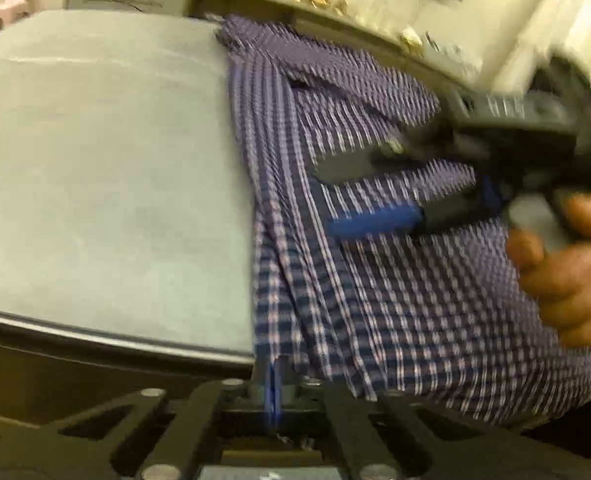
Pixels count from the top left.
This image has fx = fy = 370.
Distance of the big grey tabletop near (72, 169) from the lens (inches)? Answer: Somewhere near 8.5 in.
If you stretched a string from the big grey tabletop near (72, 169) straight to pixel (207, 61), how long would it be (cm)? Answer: I'd say 28.3 cm.
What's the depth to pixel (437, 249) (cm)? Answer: Estimated at 27.8 cm.
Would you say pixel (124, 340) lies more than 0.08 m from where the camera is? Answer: Yep.
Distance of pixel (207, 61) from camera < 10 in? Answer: Nope.
